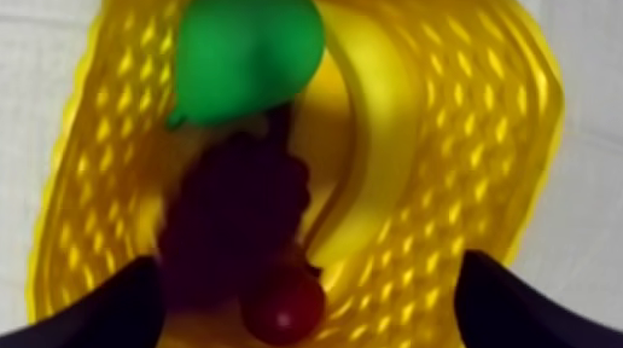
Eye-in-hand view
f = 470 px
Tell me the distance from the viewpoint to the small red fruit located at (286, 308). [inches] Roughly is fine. 9 in
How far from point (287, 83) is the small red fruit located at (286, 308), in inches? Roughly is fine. 4 in
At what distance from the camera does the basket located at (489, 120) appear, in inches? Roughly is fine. 8 in
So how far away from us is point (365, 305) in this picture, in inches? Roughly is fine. 9 in
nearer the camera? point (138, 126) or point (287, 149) point (138, 126)
